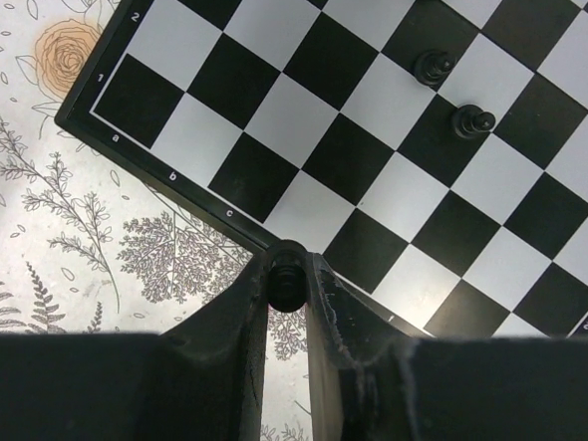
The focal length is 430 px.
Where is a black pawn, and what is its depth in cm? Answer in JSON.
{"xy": [472, 121], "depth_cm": 18.4}
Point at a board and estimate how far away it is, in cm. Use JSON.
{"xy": [247, 97], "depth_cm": 19.7}
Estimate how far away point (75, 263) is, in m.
0.229
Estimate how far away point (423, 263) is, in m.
0.209
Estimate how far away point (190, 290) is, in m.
0.230
